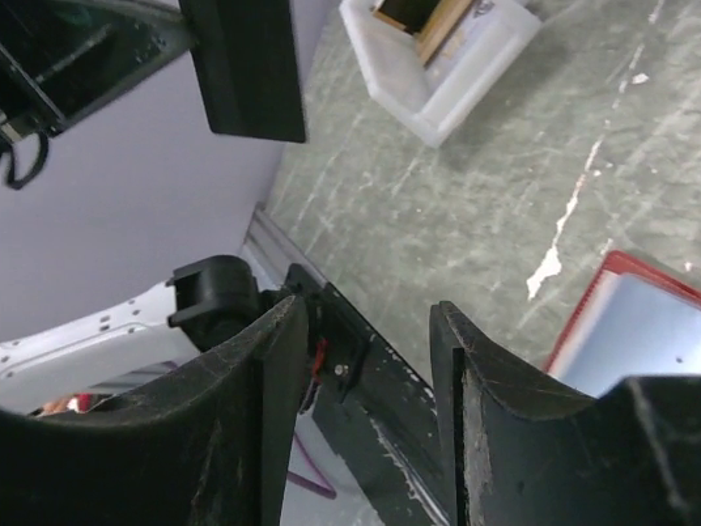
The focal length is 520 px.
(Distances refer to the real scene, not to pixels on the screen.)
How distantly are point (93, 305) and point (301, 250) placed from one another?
336 millimetres

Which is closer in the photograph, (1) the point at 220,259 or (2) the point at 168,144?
(1) the point at 220,259

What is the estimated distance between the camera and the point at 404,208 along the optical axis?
1.558 ft

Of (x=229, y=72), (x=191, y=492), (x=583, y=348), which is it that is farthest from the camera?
(x=583, y=348)

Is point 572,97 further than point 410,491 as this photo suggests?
No

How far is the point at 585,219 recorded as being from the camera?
12.12 inches

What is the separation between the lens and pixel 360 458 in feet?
1.514

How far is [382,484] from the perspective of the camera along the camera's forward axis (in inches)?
16.90

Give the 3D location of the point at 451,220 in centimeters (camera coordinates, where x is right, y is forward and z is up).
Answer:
(8.3, 41.5, 3.5)

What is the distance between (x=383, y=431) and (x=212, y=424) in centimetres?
38.4

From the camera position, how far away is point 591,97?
317 mm

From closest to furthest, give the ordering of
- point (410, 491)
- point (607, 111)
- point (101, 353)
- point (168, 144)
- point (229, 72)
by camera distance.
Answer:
point (229, 72)
point (607, 111)
point (410, 491)
point (101, 353)
point (168, 144)

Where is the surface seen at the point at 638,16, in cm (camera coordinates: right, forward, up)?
(17.7, 29.6, 15.2)

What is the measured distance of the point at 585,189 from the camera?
1.021 feet

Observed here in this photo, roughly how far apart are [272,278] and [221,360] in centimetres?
60.9

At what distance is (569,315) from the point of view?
30.9 centimetres

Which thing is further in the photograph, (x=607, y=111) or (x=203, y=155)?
(x=203, y=155)

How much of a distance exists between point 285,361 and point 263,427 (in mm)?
24

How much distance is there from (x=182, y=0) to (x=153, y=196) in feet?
1.788

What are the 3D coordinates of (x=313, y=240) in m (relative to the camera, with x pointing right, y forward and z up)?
(-0.044, 0.626, 0.028)

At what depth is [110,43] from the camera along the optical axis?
0.783 ft

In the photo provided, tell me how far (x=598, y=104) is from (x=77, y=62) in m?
0.294

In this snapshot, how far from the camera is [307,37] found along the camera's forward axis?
2.364ft
